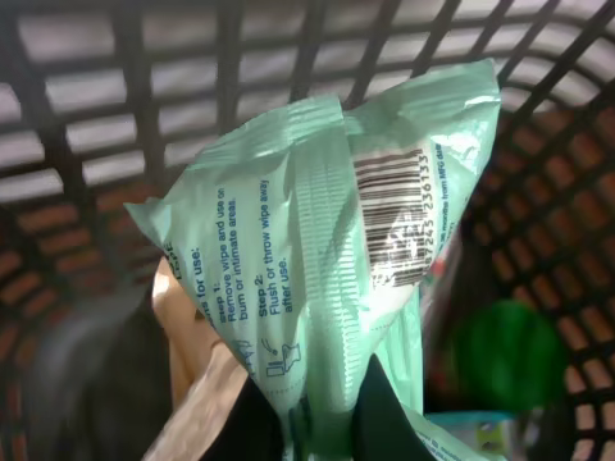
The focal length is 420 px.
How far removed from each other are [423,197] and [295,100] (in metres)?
0.152

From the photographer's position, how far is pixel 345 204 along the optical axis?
0.073m

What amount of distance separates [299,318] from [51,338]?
271 mm

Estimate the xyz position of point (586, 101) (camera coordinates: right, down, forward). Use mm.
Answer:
(177, -82, 253)

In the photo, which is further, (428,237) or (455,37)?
(455,37)

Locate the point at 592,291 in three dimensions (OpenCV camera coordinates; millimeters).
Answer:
(204, 44, 285)

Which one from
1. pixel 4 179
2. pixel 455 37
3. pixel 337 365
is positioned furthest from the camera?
pixel 455 37

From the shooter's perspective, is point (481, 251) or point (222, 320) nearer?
point (222, 320)

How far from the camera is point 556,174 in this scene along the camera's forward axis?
11.25 inches

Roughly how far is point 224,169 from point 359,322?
0.126 ft

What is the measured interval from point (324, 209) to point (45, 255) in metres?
0.216

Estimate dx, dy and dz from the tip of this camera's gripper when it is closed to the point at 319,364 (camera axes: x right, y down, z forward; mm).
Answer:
(-2, -12, -27)

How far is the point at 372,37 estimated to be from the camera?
194mm

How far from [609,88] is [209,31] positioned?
23.4 cm

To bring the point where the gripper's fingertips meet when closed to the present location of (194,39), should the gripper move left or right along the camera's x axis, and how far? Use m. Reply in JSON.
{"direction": "left", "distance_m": 0.047}

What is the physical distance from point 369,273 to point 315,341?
1.4cm

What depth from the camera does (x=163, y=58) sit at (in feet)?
0.536

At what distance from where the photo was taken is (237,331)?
0.230 ft

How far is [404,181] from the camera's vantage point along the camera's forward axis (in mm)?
74

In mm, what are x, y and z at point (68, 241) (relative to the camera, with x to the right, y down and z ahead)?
(-129, 6, 231)

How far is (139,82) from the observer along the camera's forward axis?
0.551 ft

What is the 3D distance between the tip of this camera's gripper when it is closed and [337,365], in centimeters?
3.0

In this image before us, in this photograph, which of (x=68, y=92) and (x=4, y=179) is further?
(x=4, y=179)

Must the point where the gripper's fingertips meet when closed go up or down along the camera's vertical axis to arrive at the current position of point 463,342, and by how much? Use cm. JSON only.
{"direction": "down", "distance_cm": 3.8}

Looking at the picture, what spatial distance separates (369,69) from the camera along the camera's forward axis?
212 mm

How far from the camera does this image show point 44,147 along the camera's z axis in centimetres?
17.7

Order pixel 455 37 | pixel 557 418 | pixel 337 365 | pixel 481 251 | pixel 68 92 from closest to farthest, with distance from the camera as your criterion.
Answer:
pixel 337 365
pixel 68 92
pixel 455 37
pixel 557 418
pixel 481 251
